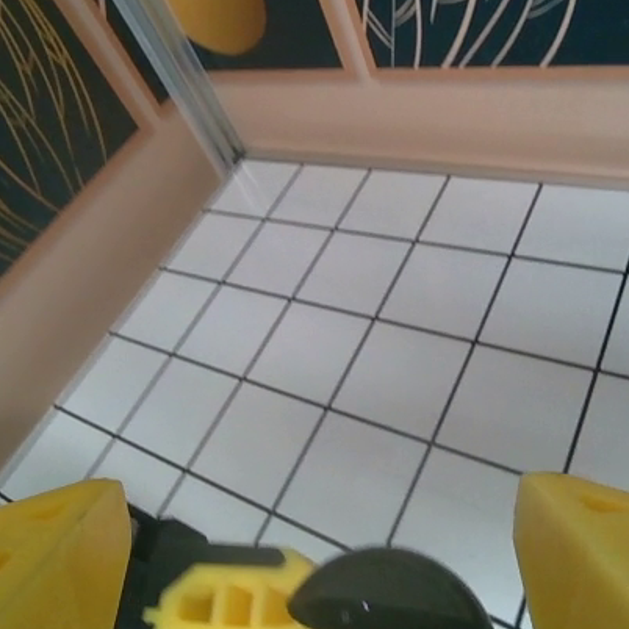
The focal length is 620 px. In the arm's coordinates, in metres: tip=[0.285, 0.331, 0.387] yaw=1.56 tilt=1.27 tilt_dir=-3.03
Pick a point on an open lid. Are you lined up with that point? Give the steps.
Open lid: at (393, 603)
Where the gripper would land, going straight down: (415, 619)
Gap right in the image ≈ -0.004 m
Gap up in the image ≈ 0.003 m
Image right, in the arm's axes = (cos(yaw), sin(yaw)) = (cos(1.56), sin(1.56)) = (0.011, 1.000)
Image up, in the arm's axes = (-sin(yaw), cos(yaw)) = (-1.000, 0.011)
Move = gap right · image right + gap up · image up = -0.004 · (0.011, 1.000) + 0.003 · (-1.000, 0.011) = (-0.003, -0.004) m
Target = tip + move = (0.285, 0.331) + (-0.003, -0.004) = (0.282, 0.327) m
Distance to move = √((-0.003)² + (-0.004)²) = 0.005 m
Lined up (within 0.02 m)? 0.005 < 0.02, so yes
